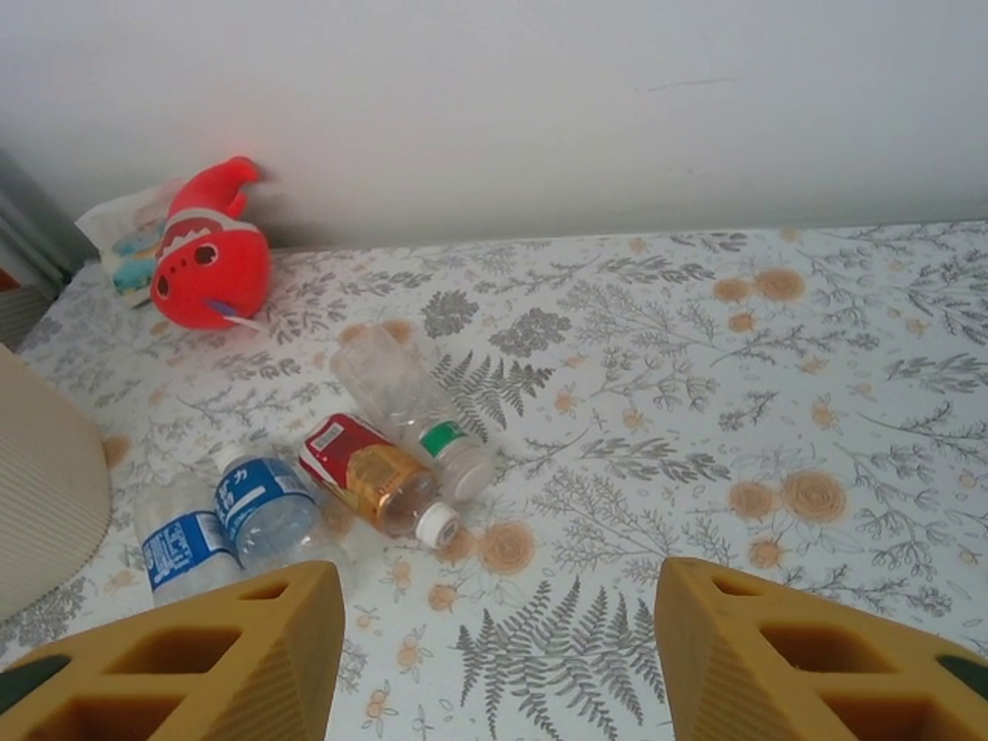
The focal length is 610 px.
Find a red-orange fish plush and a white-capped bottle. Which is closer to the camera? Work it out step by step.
Red-orange fish plush: pixel (210, 278), depth ≈ 59.4 cm
White-capped bottle: pixel (395, 392), depth ≈ 48.9 cm
Depths: 48.9 < 59.4
Answer: white-capped bottle
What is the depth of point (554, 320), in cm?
56.4
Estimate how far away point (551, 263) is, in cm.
61.1
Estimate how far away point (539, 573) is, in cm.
42.4
